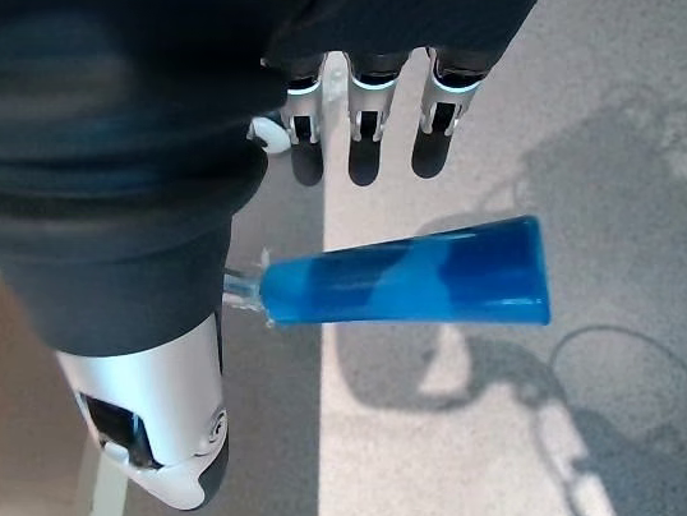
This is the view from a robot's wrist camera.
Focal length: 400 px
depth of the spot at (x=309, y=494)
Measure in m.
Roughly 0.46 metres.
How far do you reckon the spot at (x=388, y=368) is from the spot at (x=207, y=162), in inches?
Roughly 17 inches.
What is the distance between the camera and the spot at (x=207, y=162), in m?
That's 0.07 metres.
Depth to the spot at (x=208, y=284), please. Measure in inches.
It's about 3 inches away.
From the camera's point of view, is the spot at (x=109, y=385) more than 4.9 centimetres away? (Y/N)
Y.
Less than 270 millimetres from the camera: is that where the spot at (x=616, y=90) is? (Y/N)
N.
